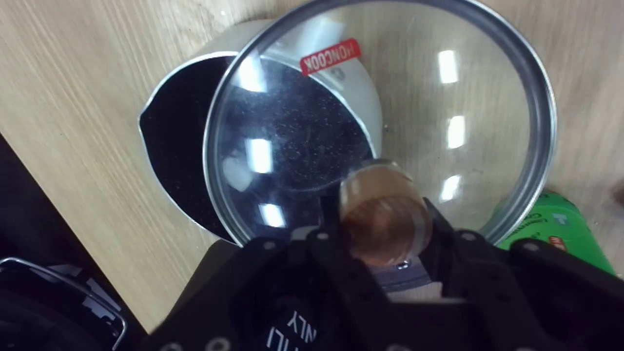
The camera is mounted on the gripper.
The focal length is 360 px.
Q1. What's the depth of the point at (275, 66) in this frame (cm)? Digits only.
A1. 17.3

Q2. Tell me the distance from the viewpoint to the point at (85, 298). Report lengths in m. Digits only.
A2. 1.588

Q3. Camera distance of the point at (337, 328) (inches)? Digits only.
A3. 3.4

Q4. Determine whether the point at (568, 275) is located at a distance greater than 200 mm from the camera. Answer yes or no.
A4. no

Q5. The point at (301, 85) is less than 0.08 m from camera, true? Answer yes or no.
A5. no

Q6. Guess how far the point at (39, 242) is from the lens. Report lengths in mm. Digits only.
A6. 1734

